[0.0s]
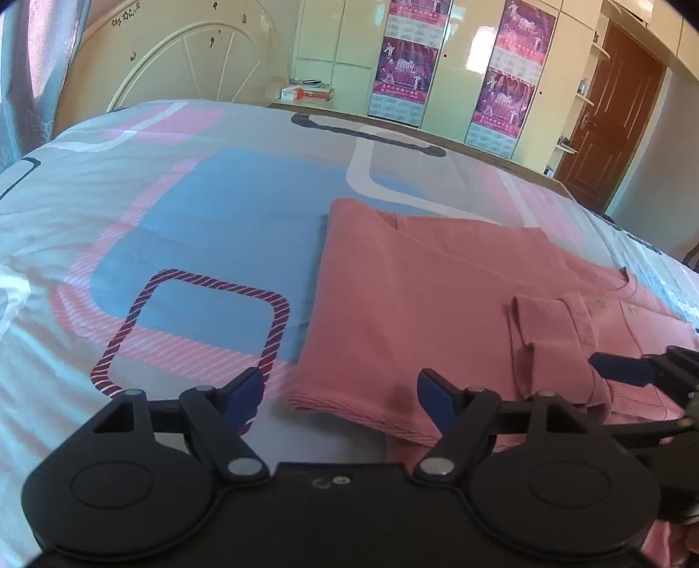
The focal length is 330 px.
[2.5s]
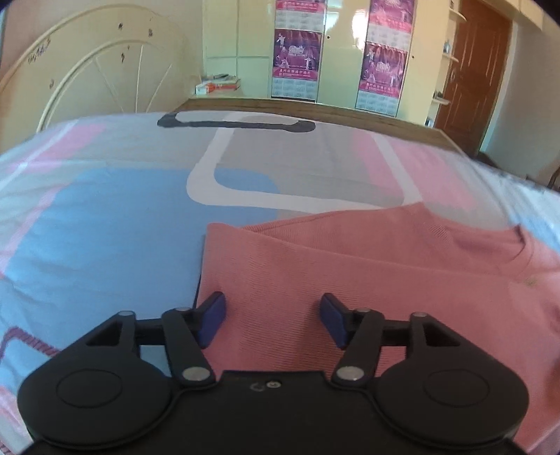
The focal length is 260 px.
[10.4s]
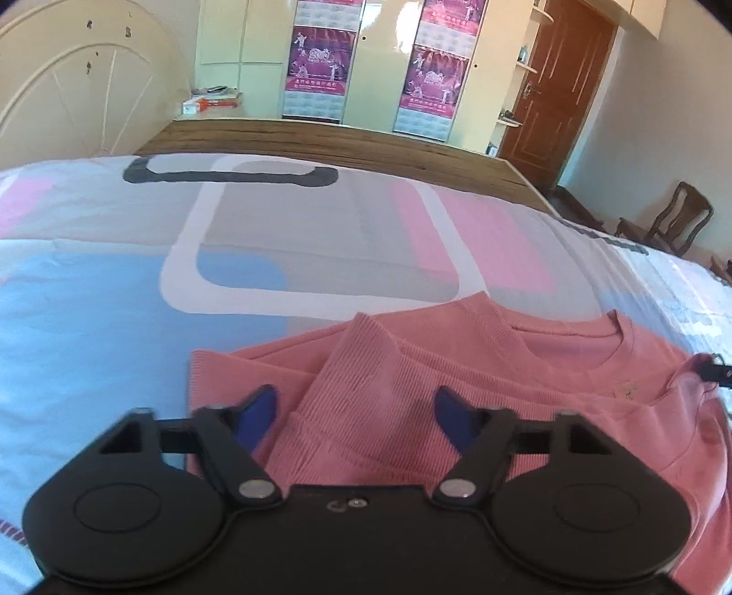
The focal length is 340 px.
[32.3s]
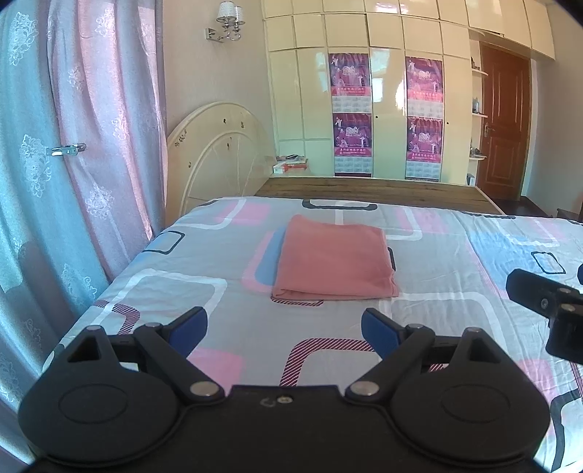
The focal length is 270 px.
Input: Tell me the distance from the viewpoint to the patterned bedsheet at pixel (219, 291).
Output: Roughly 56.6 cm from the viewpoint.
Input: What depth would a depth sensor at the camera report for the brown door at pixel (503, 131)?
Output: Roughly 235.5 cm.
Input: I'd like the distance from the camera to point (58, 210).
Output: Estimated at 50.6 cm.
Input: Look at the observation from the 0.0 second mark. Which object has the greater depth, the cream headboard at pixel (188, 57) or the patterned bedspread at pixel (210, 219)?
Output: The cream headboard is more distant.
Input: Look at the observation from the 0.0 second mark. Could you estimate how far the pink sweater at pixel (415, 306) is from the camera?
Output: Estimated at 21.2 cm.
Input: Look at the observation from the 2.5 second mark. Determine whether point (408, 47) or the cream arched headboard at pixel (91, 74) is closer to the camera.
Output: The cream arched headboard at pixel (91, 74) is the nearer one.
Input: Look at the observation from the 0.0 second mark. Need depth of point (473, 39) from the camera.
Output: Depth: 157.9 cm.
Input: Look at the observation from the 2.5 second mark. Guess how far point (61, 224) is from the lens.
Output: Somewhere near 19.6 cm.
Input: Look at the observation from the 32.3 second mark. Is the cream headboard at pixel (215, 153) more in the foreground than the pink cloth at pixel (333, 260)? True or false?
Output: false
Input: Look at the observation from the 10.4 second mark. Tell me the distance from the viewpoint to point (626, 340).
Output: Estimated at 25.1 cm.
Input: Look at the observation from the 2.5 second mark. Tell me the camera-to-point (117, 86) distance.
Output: It's 87.2 cm away.
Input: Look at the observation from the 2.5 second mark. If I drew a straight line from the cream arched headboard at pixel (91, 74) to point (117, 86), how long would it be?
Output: ~19.7 cm
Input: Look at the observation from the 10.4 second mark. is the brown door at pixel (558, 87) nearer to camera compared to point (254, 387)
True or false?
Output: false
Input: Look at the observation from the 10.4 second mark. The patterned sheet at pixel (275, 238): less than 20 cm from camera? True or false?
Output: false
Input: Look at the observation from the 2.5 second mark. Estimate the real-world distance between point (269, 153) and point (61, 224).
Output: Roughly 24.8 cm.
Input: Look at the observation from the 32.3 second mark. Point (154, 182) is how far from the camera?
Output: Maybe 82.9 cm.
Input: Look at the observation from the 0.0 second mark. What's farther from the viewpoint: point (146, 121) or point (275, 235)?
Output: Point (146, 121) is the more distant one.
